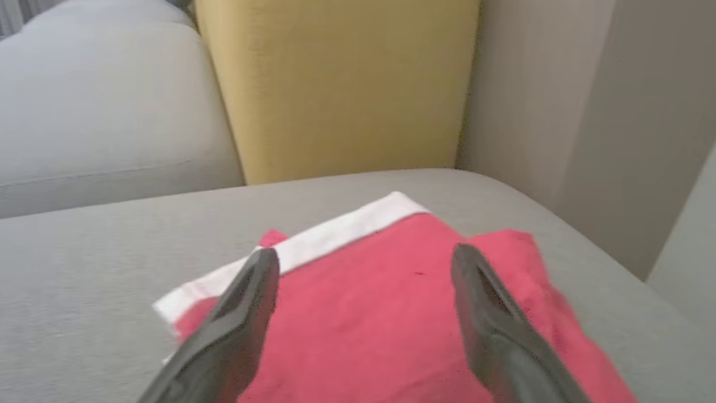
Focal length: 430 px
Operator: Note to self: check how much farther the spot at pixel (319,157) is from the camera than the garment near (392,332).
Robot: 15.6 inches
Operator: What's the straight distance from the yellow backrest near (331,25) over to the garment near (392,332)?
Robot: 16.0 inches
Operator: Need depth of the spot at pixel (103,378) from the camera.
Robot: 8.8 inches
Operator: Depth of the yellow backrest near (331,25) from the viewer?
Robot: 19.3 inches
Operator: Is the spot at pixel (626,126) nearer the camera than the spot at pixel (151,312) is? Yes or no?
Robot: No
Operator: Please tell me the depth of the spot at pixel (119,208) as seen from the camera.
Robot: 15.4 inches
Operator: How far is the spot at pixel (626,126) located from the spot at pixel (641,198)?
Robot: 5.1 inches
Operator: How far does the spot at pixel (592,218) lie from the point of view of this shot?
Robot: 21.4 inches
